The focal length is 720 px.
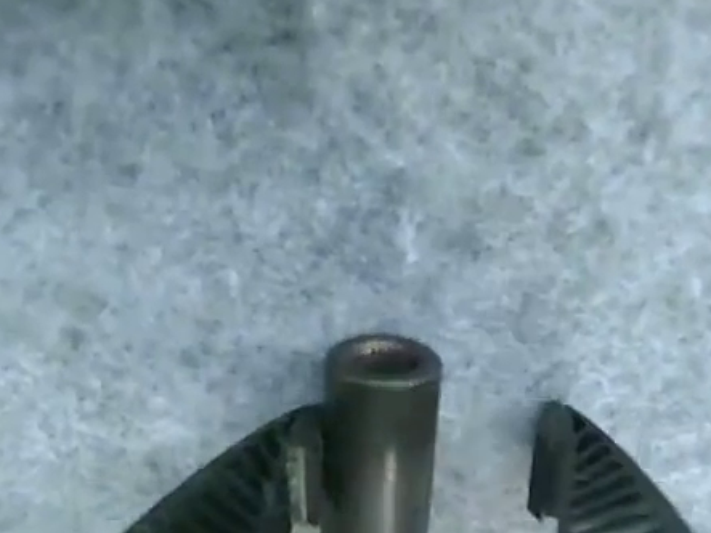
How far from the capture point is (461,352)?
0.388ft

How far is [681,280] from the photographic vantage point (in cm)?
11.1

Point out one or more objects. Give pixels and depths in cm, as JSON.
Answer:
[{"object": "sleeve", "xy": [382, 451], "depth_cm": 10.7}]

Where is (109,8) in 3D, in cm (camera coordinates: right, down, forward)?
(-3.4, -3.6, 10.5)

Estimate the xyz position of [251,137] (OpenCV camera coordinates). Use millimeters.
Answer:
(-15, -19, 109)

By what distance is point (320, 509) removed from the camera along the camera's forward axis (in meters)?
0.115

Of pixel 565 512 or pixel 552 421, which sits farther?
pixel 552 421

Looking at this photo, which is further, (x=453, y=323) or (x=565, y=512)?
(x=453, y=323)

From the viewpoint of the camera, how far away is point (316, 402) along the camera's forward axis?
123 millimetres

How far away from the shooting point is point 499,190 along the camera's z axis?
0.109 meters

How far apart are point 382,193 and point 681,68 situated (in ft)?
0.153

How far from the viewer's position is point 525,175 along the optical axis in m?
0.108

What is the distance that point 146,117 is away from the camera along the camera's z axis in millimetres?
110

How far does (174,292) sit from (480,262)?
0.049 m

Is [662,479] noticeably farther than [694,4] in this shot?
Yes

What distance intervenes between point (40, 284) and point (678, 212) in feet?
0.328

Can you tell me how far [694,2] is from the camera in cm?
9.8

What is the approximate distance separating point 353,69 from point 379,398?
0.047 m
